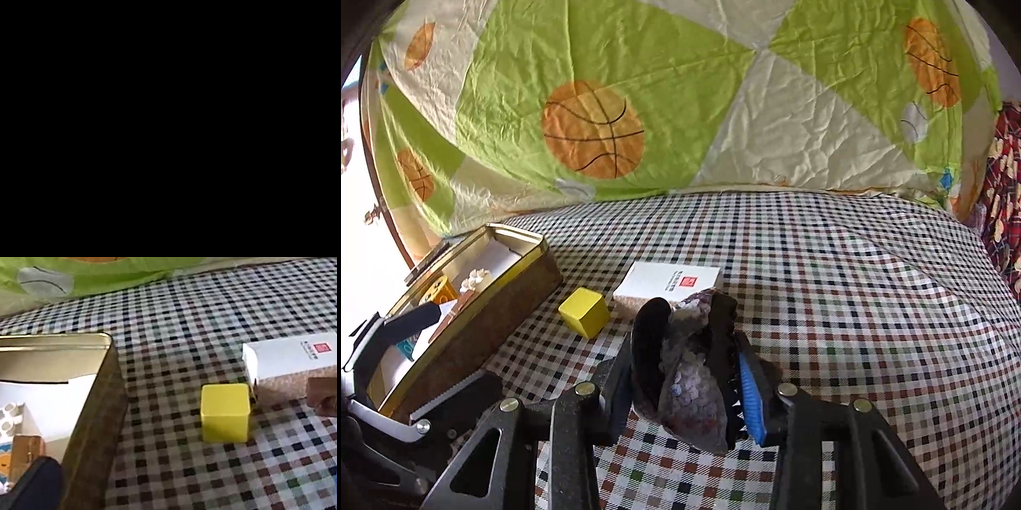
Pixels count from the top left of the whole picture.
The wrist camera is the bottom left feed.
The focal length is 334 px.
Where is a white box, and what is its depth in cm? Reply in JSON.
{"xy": [298, 355], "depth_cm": 23.0}
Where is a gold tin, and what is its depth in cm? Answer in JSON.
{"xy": [94, 427], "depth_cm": 17.1}
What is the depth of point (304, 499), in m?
0.17
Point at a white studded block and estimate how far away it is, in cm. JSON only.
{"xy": [4, 433], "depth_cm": 15.6}
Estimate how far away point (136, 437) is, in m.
0.21
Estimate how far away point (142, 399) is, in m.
0.24
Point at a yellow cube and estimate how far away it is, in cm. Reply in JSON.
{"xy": [226, 412], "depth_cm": 19.4}
